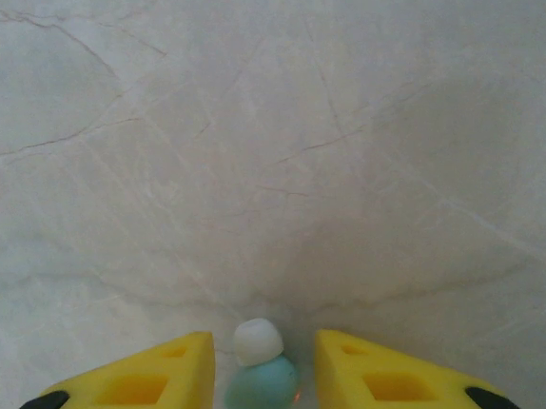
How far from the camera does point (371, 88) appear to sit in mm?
80

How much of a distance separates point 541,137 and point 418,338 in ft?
0.157

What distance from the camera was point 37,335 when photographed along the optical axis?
5.33 inches

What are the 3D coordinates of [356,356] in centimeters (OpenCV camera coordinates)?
(1.7, 3.1, 7.5)

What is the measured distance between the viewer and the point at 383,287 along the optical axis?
0.282 feet

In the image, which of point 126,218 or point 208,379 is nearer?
point 208,379

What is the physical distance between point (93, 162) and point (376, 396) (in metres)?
0.098

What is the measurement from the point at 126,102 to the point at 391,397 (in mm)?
97

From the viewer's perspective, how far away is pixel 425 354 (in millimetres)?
85

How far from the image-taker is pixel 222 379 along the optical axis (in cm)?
10.7

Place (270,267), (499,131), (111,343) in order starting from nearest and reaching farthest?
(499,131) → (270,267) → (111,343)

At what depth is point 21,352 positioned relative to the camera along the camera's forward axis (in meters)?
0.141

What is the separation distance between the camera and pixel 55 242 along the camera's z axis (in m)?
0.123

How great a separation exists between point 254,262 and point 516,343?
0.060 m

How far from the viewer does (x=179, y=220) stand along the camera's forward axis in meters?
0.103

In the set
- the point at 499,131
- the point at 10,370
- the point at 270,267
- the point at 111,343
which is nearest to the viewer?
the point at 499,131

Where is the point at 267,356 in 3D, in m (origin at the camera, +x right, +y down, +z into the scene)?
(-0.001, 0.037, 0.090)

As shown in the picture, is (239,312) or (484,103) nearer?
(484,103)

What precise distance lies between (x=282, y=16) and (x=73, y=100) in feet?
0.225

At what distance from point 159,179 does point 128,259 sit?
2.8 cm

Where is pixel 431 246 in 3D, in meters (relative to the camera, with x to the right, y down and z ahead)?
(0.034, 0.009, 0.081)

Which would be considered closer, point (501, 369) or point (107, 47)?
point (501, 369)

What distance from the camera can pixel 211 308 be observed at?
104mm
